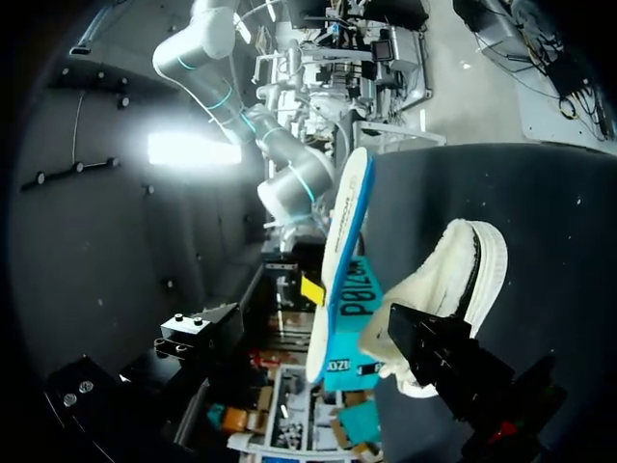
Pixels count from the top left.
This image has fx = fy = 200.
(1) Estimate the camera's range to the point at (352, 121).
Solution: Depth: 113.7cm.
(2) Depth of the point at (260, 95) from the viewer?
Solution: I'd estimate 112.3cm.
(3) So how far is the point at (260, 95) from the point at (204, 133)?
Solution: About 220.0cm, straight-line.
(4) Taking depth into account, what's the distance between the point at (321, 157) and the point at (155, 217)?
Solution: About 259.7cm apart.
(5) Estimate the distance from the camera to the point at (321, 335).
Solution: 18.5cm.
(6) The point at (155, 217) nearer to the lens than the point at (321, 157)? Answer yes or no.
Solution: No
(7) I need to know: is the point at (228, 185) over 490cm from the camera? Answer yes or no.
Solution: No
(8) Find the depth of the point at (204, 133).
Solution: Somewhere near 265.8cm.
